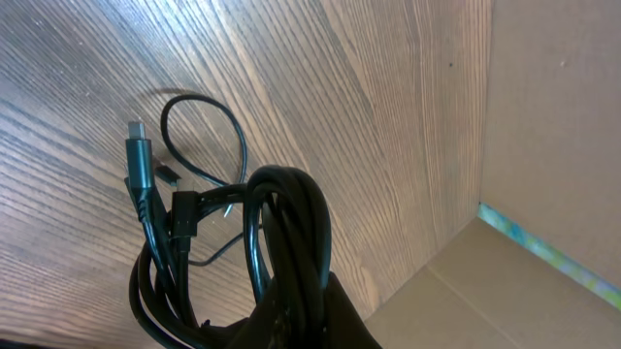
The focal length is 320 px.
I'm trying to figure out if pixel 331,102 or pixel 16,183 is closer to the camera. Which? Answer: Pixel 16,183.
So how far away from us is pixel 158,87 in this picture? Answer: 278 millimetres.
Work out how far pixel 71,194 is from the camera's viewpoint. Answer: 282 millimetres.
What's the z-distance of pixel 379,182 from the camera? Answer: 550 millimetres.
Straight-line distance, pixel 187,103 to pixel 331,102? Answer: 175 millimetres.
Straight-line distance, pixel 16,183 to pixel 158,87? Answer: 137 millimetres.
